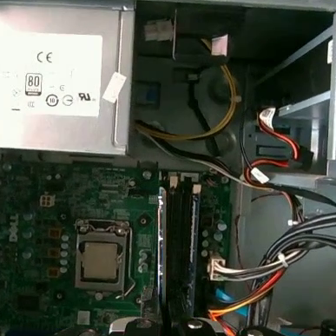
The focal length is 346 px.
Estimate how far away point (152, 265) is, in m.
0.322
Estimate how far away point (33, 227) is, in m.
0.323
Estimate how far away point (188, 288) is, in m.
0.303
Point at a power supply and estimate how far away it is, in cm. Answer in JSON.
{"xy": [3, 70], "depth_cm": 18.1}
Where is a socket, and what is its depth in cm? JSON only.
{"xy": [100, 262], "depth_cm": 31.7}
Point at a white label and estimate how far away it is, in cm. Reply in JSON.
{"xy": [30, 75], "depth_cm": 18.1}
